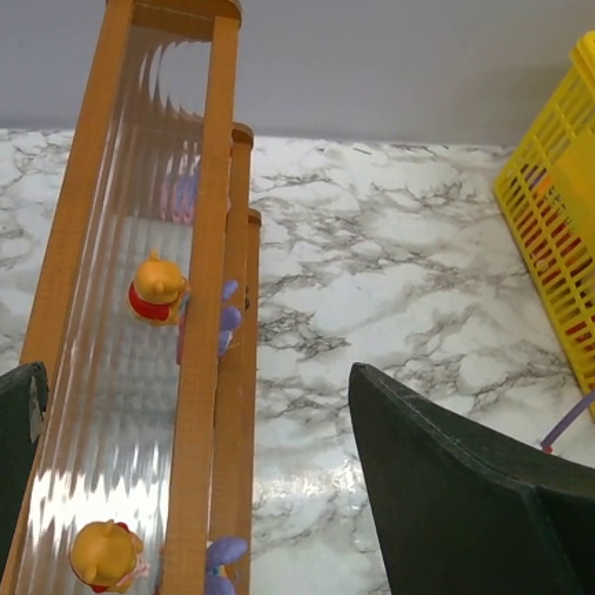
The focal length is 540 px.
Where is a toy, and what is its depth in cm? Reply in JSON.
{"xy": [106, 551], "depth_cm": 21.3}
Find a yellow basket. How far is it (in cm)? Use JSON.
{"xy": [577, 183], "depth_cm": 64.5}
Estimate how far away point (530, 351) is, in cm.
69.5
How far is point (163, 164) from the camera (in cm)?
36.3
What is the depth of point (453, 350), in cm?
67.7
